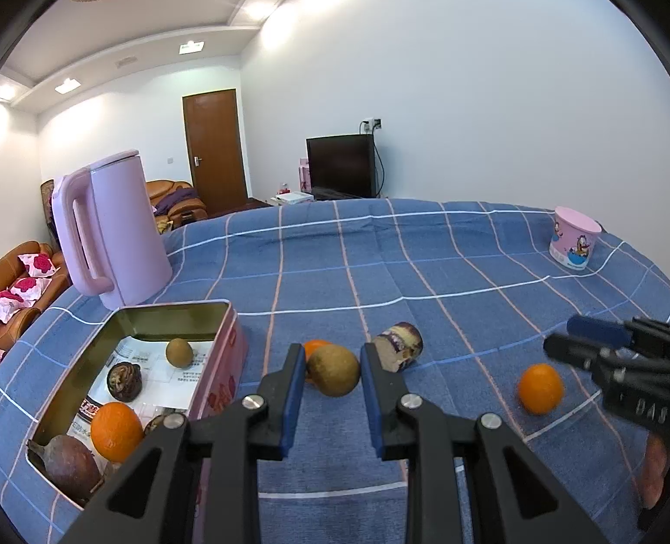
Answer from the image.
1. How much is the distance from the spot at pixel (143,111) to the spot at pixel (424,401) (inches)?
180.5 in
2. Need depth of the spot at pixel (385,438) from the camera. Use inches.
2.6 in
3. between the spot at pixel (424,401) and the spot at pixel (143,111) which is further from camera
The spot at pixel (143,111)
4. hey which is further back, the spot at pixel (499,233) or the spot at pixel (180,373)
The spot at pixel (499,233)
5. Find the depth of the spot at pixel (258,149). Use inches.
135.7 in
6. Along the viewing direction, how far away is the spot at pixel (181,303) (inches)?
8.4 in
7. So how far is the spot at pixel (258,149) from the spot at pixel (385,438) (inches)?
157.8 in
